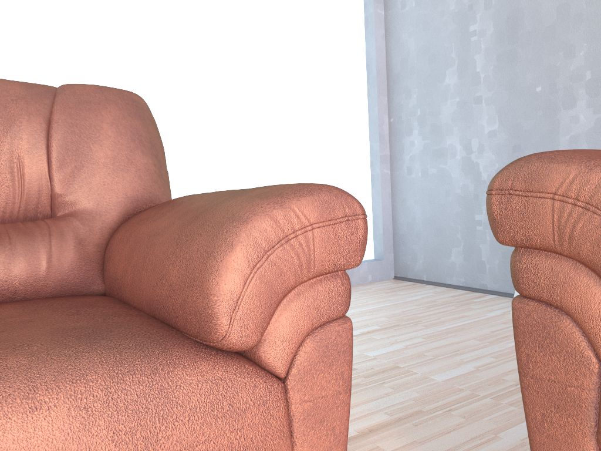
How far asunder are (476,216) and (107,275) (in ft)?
7.63

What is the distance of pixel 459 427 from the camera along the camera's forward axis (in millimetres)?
1319

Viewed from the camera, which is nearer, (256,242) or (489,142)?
(256,242)

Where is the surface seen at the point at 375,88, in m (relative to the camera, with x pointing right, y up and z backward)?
(0.50, 0.90, -3.45)

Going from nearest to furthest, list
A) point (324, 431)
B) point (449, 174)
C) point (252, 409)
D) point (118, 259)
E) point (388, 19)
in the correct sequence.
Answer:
point (252, 409)
point (324, 431)
point (118, 259)
point (449, 174)
point (388, 19)

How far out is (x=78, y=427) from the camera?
0.57 m

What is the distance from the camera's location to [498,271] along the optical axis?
9.36ft

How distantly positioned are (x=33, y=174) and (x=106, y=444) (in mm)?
741

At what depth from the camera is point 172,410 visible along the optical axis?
0.62 metres

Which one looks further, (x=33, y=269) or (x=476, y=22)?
(x=476, y=22)

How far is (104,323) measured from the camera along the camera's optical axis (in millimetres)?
791

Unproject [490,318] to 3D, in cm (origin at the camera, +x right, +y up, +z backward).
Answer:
(87, -42, -237)

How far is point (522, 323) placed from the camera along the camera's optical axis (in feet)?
2.57

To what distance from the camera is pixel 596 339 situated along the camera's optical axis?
690mm

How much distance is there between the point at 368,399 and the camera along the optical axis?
5.01 ft

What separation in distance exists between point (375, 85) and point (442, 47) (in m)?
0.52

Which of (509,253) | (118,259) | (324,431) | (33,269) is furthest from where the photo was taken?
(509,253)

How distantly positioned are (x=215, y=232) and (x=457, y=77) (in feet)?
8.60

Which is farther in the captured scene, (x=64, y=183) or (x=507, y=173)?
(x=64, y=183)

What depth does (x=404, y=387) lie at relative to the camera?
1598 mm

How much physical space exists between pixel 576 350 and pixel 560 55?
7.18 feet

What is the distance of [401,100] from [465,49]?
55 cm

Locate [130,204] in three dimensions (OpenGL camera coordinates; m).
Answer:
(-0.40, 0.05, -1.23)
